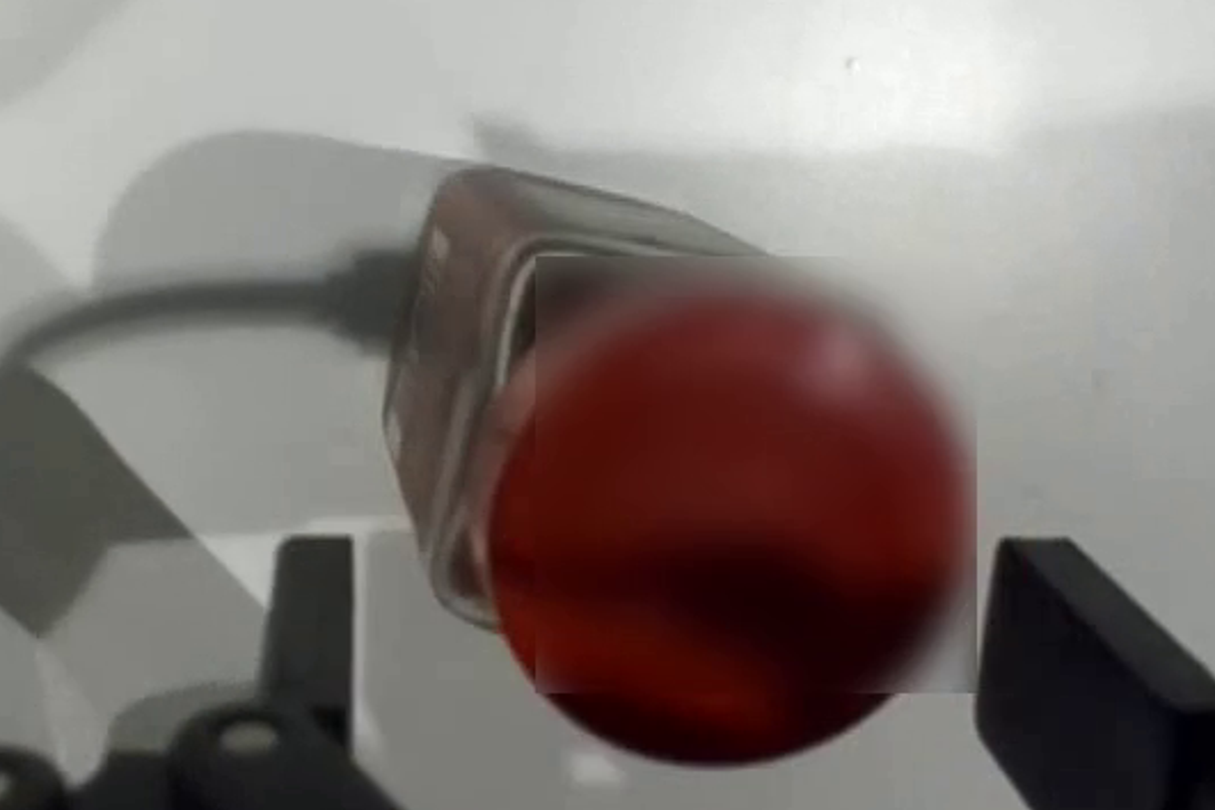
Teleop here, how wide is the red lid at column 724, row 531 so I can set the jaws (centimetres)? No need to be exact. Answer in a sentence. From the image, the width of the red lid at column 724, row 531 is estimated at 4 cm.
the depth at the red lid at column 724, row 531 (centimetres)? No need to be exact. Answer in a sentence. Relative to the camera, the red lid at column 724, row 531 sits at a depth of 15 cm.
